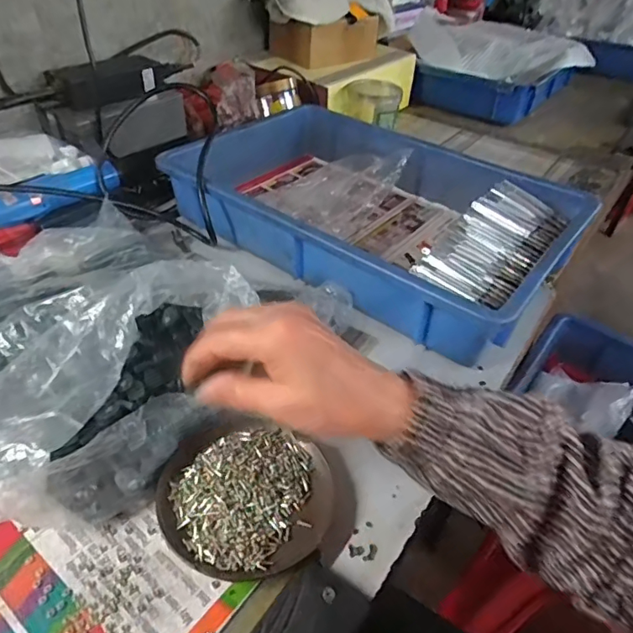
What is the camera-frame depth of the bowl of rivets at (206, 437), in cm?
34.3
